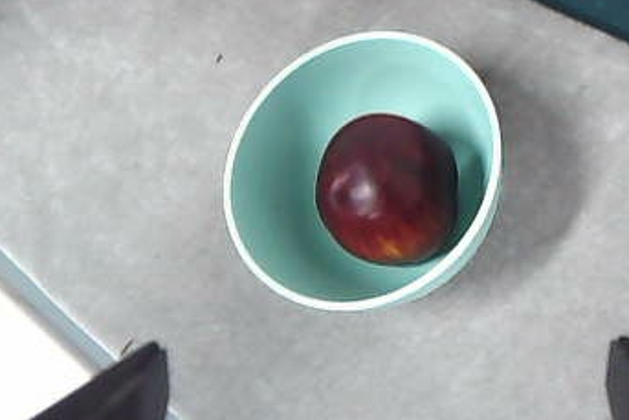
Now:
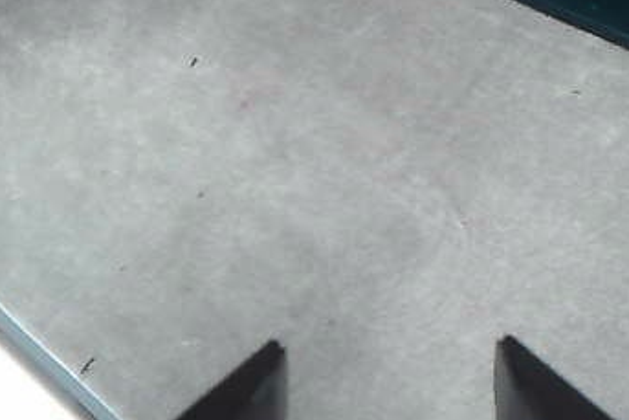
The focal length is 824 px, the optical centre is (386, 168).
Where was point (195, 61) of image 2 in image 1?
[220, 57]
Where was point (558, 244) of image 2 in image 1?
[564, 235]
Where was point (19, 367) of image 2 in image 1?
[63, 349]
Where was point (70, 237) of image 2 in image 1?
[107, 227]
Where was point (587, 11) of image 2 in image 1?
[594, 8]
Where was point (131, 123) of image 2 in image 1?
[161, 118]
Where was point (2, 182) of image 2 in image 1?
[43, 174]
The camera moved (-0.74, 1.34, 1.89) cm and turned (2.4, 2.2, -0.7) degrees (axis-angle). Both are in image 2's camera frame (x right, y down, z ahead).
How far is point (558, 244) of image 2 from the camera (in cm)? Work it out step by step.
Match in image 1: (564, 235)
Lens distortion: small
Without the rotation = (564, 235) rotated by (-2.4, -2.2, 0.7) degrees = (531, 271)
Disparity in x = 531 − 558 = -27 px
Pixels from centre = 531 − 386 = 145 px
Depth = (focal length × move right − pixels from centre × move ahead) ÷ disparity = (824 × (-0.74) − 145 × 1.89) ÷ (-27) = (-609.76 − 274.05) ÷ (-27) = -883.81 ÷ (-27) = 32.7 cm
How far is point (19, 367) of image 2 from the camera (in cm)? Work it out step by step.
Match in image 1: (63, 349)
Lens distortion: small
Without the rotation = (63, 349) rotated by (-2.4, -2.2, 0.7) degrees = (20, 385)
Disparity in y = 385 − 367 = 18 px
Pixels from centre = 385 − 168 = 217 px
Depth = (focal length × move down − pixels from centre × move ahead) ÷ disparity = (824 × 1.34 − 217 × 1.89) ÷ 18 = (1104.16 − 410.13) ÷ 18 = 694.03 ÷ 18 = 38.6 cm
